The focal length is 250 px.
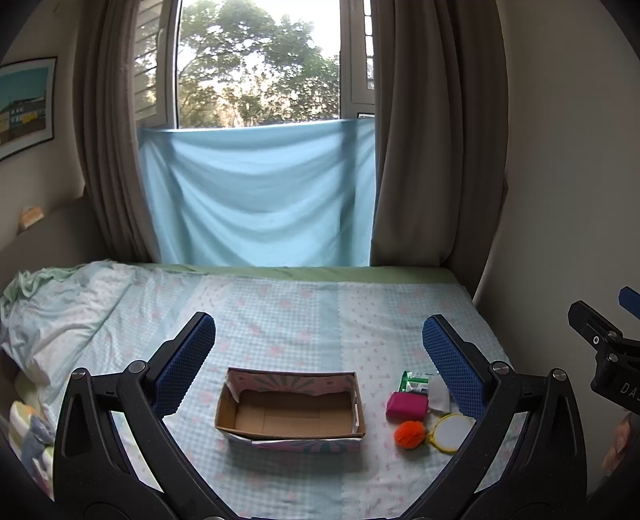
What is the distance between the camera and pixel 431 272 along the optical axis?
103.3 centimetres

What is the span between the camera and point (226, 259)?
1312 mm

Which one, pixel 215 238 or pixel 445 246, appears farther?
pixel 215 238

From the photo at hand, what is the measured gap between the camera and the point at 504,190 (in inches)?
31.58

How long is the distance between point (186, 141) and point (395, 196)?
3.379 feet

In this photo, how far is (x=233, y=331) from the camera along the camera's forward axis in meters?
0.751

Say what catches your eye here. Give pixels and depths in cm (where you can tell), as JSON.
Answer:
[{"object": "yellow-rimmed round mirror", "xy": [450, 432]}, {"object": "rumpled quilt", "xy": [60, 312]}, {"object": "open cardboard box", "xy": [290, 412], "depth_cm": 50.9}, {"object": "bed", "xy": [280, 312], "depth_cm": 83.6}, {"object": "orange pompom", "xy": [410, 435], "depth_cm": 39.1}, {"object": "blue cloth", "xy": [256, 196], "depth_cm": 115.2}]

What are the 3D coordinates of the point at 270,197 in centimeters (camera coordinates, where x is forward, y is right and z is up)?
(115.4, -24.0, 24.1)

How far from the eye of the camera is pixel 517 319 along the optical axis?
0.696 m

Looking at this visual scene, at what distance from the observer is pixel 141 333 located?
2.234 feet

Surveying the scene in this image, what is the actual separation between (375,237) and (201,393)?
34.77 inches

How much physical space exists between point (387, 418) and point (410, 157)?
2.843ft

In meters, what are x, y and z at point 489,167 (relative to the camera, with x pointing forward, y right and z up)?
(0.796, 0.689, 0.327)

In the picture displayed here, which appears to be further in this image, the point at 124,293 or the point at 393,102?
the point at 124,293

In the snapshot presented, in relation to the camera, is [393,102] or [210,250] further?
[210,250]

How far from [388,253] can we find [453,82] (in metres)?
0.783

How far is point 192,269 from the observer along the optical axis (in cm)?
104.0

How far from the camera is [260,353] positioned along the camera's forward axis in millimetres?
677
